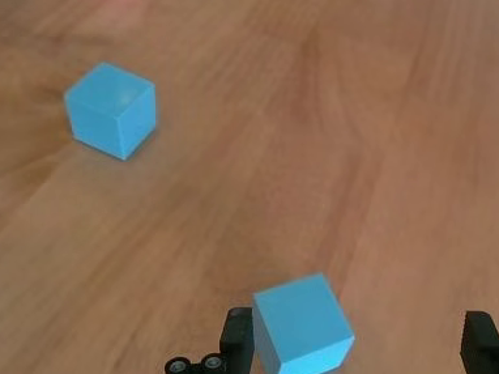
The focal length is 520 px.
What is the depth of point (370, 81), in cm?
34.3
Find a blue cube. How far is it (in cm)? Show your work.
Pixel: (111, 110)
Endpoints: (67, 90), (153, 128)
Size in the image = sqrt((153 - 67)**2 + (128 - 90)**2) = 94 px
Actual size ~ 4.5 cm
Distance from the camera = focal length * actual size / size in the image = 520 * 4.5 / 94 = 24.9 cm
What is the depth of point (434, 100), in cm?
34.3
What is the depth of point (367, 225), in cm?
26.7
